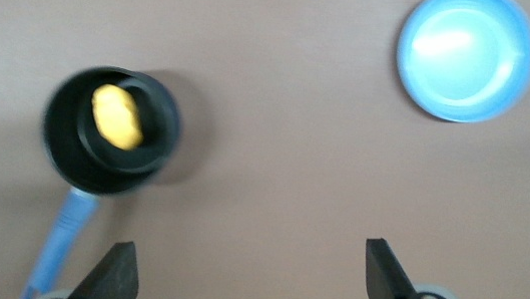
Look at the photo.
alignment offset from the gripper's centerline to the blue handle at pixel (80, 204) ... Left 25 centimetres, then down 11 centimetres
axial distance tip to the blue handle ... 34 centimetres
